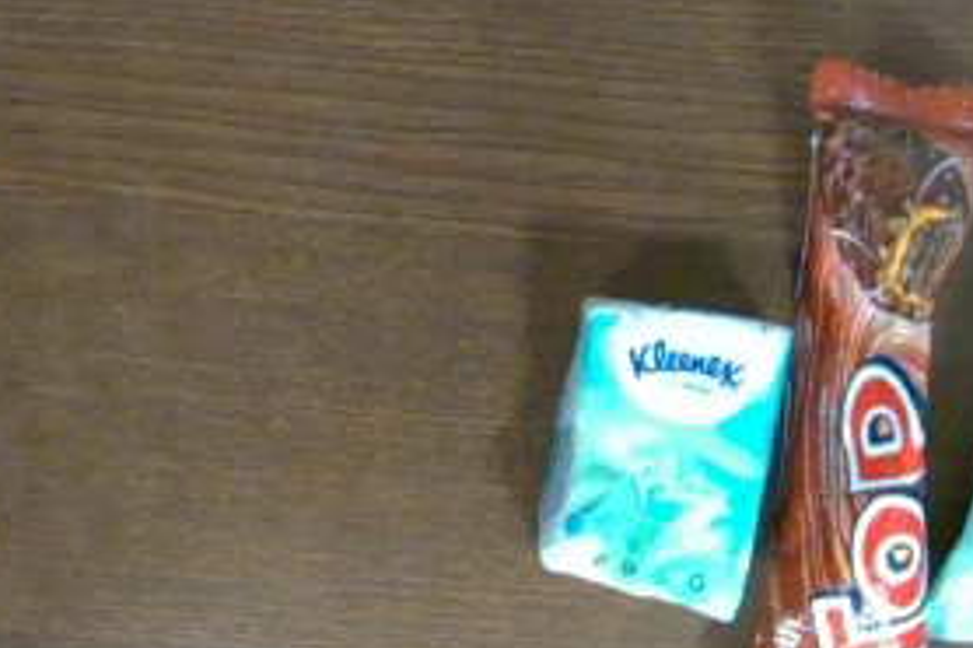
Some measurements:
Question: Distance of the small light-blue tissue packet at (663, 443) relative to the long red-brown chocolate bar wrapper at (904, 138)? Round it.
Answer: 10 centimetres.

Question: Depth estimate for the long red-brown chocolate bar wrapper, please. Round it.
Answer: 28 centimetres.

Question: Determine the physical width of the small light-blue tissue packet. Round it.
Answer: 6 centimetres.

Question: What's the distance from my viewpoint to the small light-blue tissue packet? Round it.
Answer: 29 centimetres.

